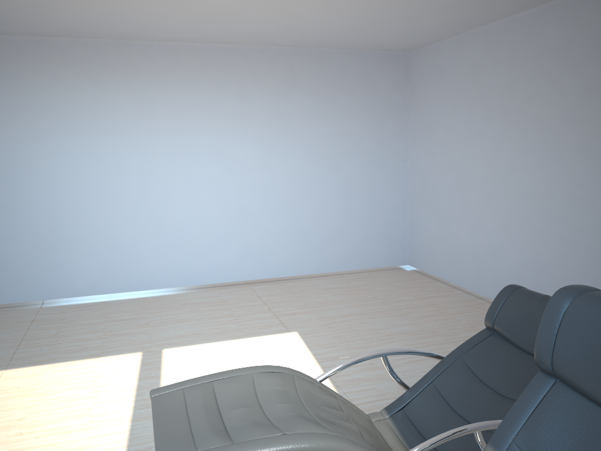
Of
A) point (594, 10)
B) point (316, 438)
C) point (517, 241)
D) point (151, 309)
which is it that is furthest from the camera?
point (151, 309)

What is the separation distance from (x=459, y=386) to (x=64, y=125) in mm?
5044

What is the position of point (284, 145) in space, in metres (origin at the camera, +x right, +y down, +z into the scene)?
(-0.20, -1.00, 6.57)

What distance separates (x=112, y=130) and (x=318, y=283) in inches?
120

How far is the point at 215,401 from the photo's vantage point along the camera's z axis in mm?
2149

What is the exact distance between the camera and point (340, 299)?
232 inches

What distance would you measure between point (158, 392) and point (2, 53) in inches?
191

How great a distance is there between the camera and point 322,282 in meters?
6.63

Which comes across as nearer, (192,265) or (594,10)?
(594,10)

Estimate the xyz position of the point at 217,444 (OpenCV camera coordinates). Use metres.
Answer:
(-0.29, 0.75, 1.79)

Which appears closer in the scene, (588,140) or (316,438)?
(316,438)

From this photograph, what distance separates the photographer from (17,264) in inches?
229

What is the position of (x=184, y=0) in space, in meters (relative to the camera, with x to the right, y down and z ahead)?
(-0.96, -1.87, 4.33)

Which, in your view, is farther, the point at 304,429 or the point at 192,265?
the point at 192,265

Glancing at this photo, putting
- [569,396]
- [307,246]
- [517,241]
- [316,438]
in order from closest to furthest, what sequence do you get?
1. [569,396]
2. [316,438]
3. [517,241]
4. [307,246]

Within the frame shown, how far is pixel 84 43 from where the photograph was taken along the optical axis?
572cm

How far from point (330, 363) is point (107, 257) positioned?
10.7 feet

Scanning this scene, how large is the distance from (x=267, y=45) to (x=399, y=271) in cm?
342

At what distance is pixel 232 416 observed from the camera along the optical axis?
79.4 inches

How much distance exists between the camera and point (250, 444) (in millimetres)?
1763

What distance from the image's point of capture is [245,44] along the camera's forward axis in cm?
620

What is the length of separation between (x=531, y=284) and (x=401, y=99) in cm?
310

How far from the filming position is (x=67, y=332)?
4996 millimetres
